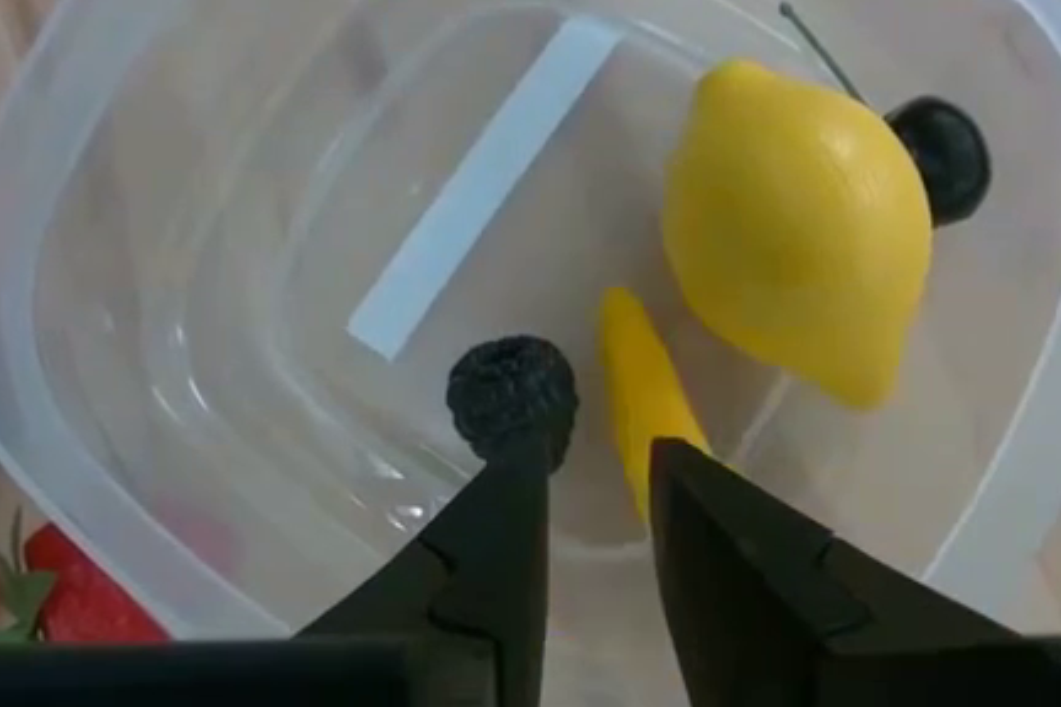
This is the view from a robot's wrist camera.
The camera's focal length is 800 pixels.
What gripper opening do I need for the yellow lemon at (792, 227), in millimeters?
Roughly 45 mm
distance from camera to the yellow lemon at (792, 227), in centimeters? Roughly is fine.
Roughly 13 cm
